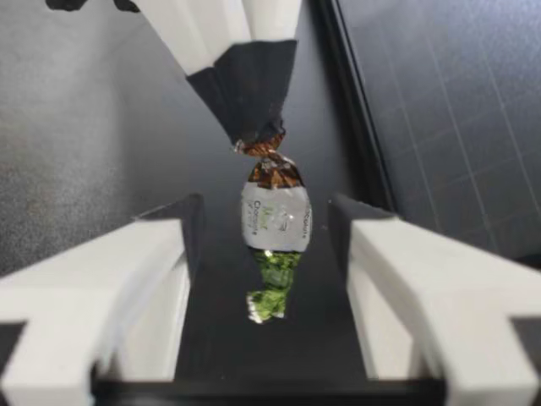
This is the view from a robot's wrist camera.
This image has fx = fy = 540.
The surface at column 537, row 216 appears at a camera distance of 0.552 metres.
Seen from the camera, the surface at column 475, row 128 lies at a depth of 0.574 metres.
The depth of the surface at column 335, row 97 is 0.571 metres.
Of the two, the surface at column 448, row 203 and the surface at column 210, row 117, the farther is the surface at column 448, row 203.
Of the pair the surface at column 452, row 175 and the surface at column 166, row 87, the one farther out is the surface at column 452, row 175.
